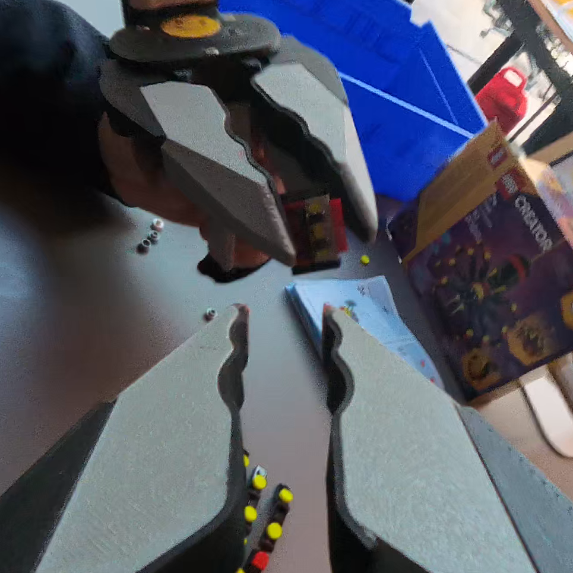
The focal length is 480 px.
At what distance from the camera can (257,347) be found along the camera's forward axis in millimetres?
334

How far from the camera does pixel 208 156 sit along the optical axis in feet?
0.533

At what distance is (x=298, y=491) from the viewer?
28.2 centimetres

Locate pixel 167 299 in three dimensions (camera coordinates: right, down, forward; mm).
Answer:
(-79, 13, 318)

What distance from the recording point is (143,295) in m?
0.310

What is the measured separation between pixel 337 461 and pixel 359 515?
0.012 m

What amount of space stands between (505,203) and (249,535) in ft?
1.057

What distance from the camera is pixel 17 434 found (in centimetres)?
22.4

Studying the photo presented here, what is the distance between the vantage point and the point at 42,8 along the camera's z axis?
288mm

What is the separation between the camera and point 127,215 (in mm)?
341

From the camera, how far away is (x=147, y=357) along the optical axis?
0.285 metres

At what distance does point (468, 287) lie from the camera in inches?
16.70

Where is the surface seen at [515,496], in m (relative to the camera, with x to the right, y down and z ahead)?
(0.036, 0.034, 0.072)

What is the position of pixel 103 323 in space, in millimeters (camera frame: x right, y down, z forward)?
(-109, 26, 283)
